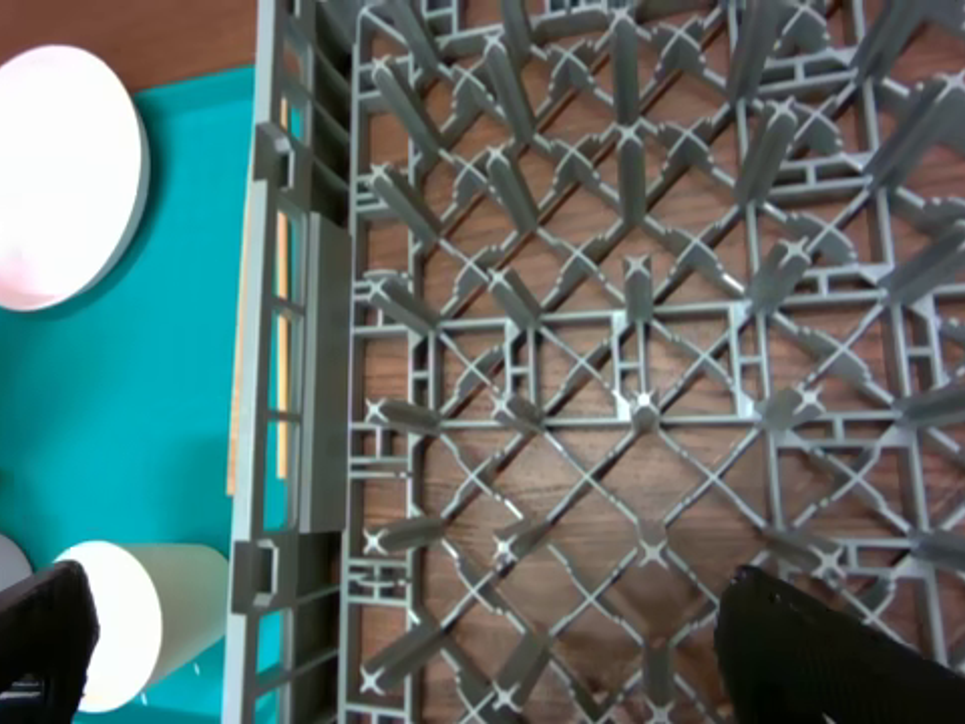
How far does the hand have to reach forward to get level with the grey dish rack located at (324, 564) in millimeters? Digits only. 193
Test item: indicate whether the grey dish rack is located left or right of the gripper. left
